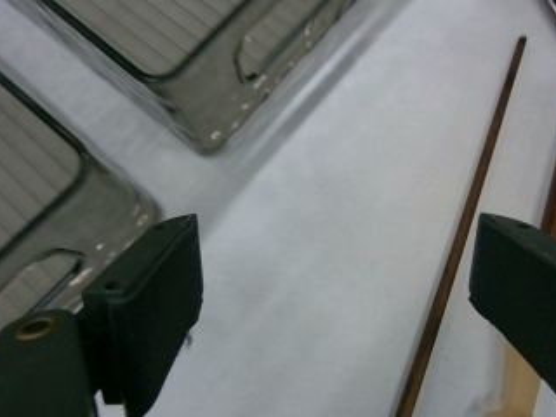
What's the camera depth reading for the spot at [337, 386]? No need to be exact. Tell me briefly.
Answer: 18 cm, roughly.
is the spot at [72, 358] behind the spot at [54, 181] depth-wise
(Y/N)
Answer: N.
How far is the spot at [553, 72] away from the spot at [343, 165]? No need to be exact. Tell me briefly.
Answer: 13 cm
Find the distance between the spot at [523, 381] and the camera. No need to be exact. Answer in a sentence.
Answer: I'd say 16 cm.
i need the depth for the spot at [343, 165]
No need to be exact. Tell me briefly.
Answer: About 20 cm.
